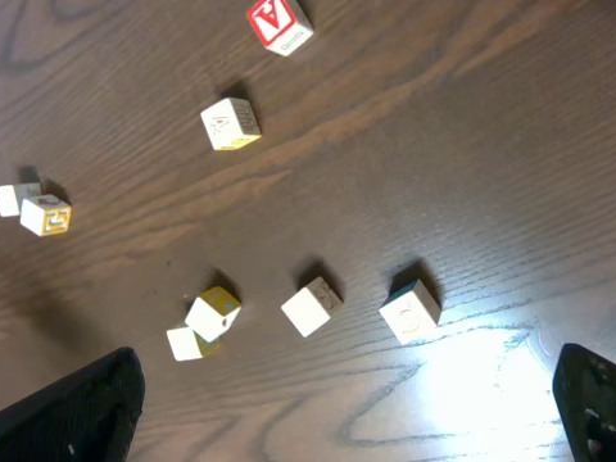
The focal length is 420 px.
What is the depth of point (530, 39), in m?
0.258
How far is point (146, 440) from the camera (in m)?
0.459
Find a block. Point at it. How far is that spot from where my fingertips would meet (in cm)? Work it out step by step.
Where the fingertips would meet: at (339, 382), depth ≈ 9.5 cm
Block: at (308, 308), depth ≈ 31.7 cm
Ahead = object depth − fingertip depth = 31.7 − 9.5 = 22.2 cm
Right of the fingertips ≈ -2.4 cm
Down from the fingertips ≈ 2.6 cm
Straight-line distance = √(ahead² + right² + down²) = √(22.2² + (-2.4)² + 2.6²) = 22.5 cm
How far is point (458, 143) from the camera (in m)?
0.285
